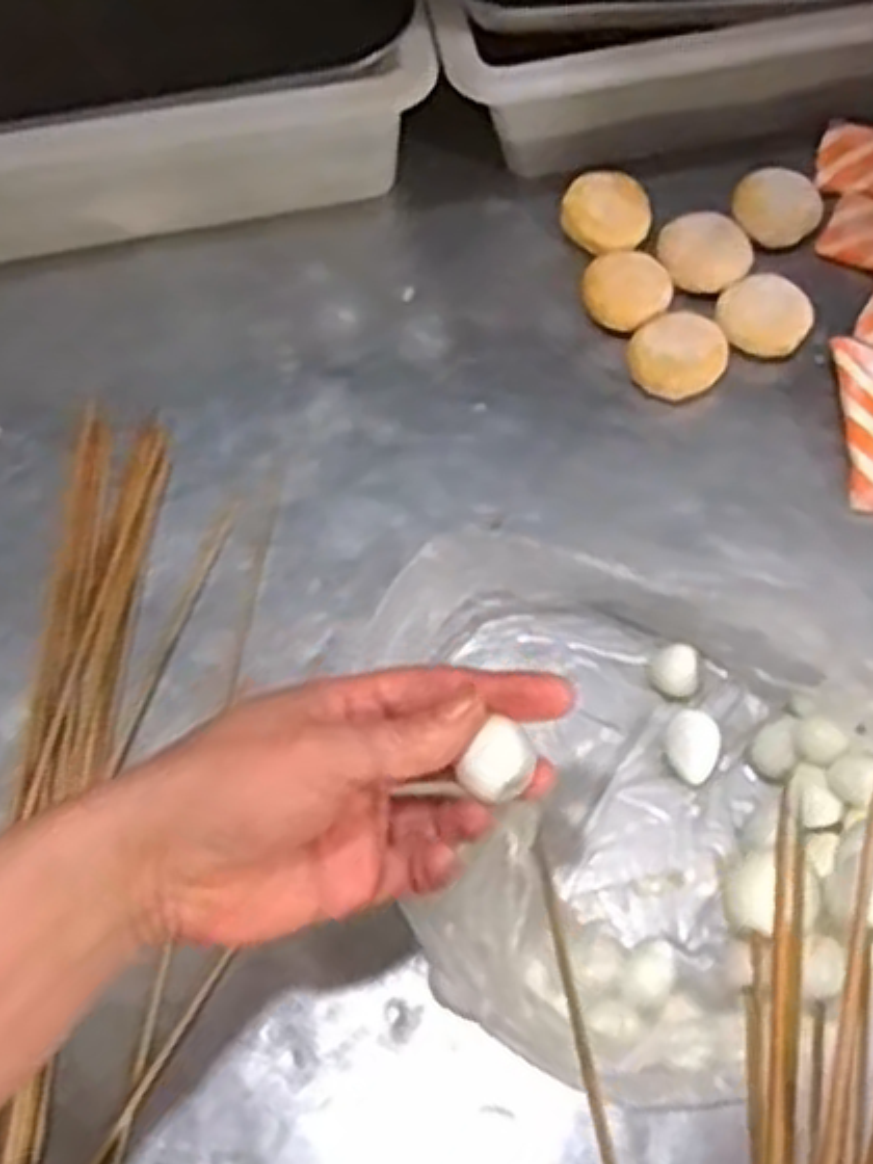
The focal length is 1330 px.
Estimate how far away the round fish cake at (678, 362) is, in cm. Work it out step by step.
Endpoints: (625, 356), (730, 356)
Real size ≈ 5.0 cm
Apparent size = 730 - 625 = 105 px
Distance = focal length × real size / apparent size = 1330 × 5.0 / 105 = 63.3 cm
